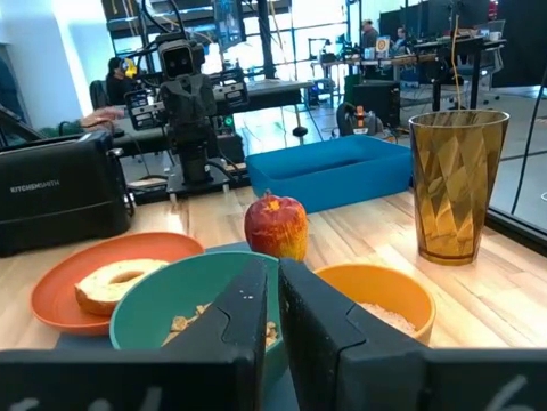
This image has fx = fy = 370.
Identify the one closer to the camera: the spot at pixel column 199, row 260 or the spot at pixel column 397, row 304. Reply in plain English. The spot at pixel column 397, row 304, by the look of it.
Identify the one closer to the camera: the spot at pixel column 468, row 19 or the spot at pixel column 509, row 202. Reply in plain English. The spot at pixel column 509, row 202, by the look of it.
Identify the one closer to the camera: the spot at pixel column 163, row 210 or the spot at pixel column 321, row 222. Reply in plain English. The spot at pixel column 321, row 222, by the look of it.
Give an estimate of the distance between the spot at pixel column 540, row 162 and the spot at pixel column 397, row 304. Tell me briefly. Estimated: 3.507 m.
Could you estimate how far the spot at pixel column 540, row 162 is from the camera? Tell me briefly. Approximately 3.083 m.
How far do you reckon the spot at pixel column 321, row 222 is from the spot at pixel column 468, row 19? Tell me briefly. 4.553 m or so.
